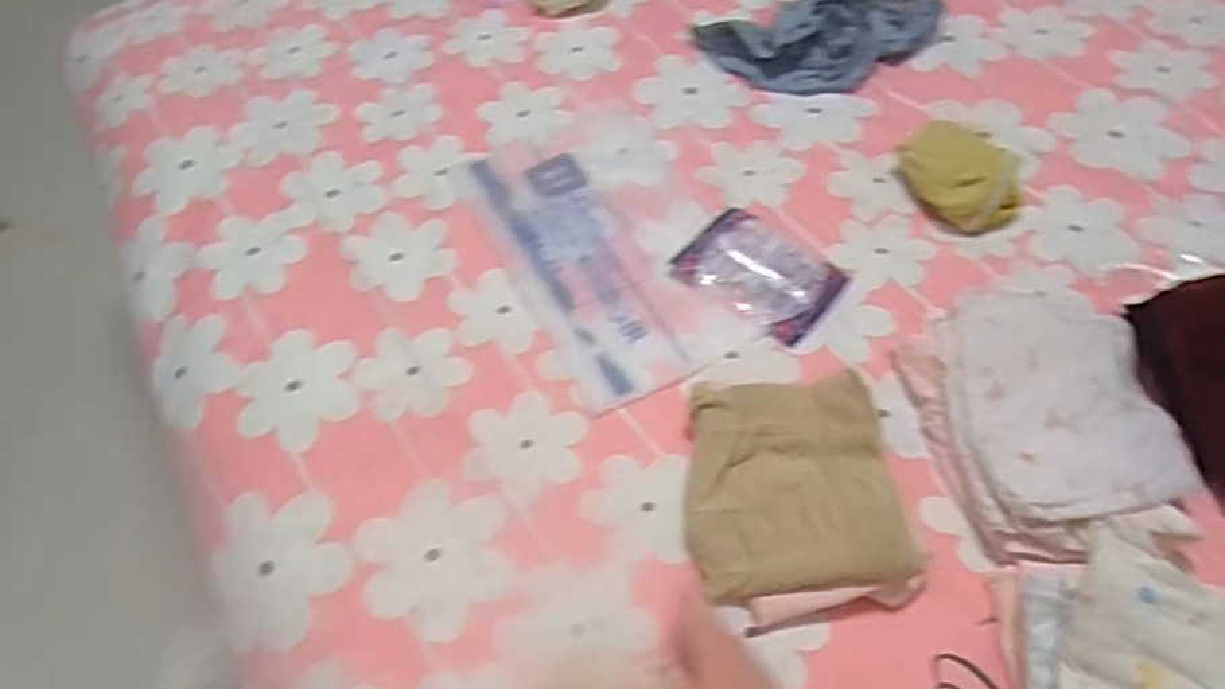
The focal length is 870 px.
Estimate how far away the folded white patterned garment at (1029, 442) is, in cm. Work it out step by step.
Edges: (965, 299), (1086, 556)
Physical size ≈ 17.9 cm
Apparent size = √((1086 − 965)² + (556 − 299)²) = 284 px
Distance from the camera = focal length × physical size / apparent size = 870 × 17.9 / 284 = 54.8 cm
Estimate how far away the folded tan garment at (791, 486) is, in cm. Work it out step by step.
Edges: (687, 548), (922, 549)
Physical size ≈ 14.4 cm
Apparent size = √((922 − 687)² + (549 − 548)²) = 235 px
Distance from the camera = focal length × physical size / apparent size = 870 × 14.4 / 235 = 53.3 cm
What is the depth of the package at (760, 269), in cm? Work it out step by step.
Edges: (697, 235), (826, 314)
Physical size ≈ 11.0 cm
Apparent size = √((826 − 697)² + (314 − 235)²) = 151 px
Distance from the camera = focal length × physical size / apparent size = 870 × 11.0 / 151 = 63.4 cm
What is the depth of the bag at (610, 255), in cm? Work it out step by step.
Edges: (542, 139), (687, 378)
Physical size ≈ 21.3 cm
Apparent size = √((687 − 542)² + (378 − 139)²) = 280 px
Distance from the camera = focal length × physical size / apparent size = 870 × 21.3 / 280 = 66.2 cm
